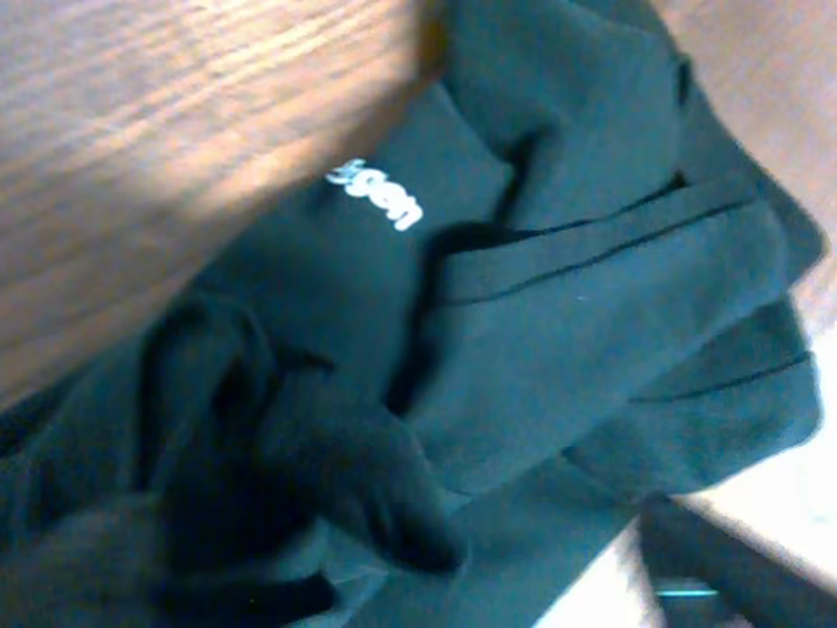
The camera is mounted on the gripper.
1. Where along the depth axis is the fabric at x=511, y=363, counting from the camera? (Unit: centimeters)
~18.1cm
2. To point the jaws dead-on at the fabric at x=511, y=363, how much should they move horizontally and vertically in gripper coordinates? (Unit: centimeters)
Right by 3.8cm, down by 2.2cm
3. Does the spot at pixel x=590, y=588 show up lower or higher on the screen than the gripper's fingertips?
Lower
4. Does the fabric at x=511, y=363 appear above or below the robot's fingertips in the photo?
Above
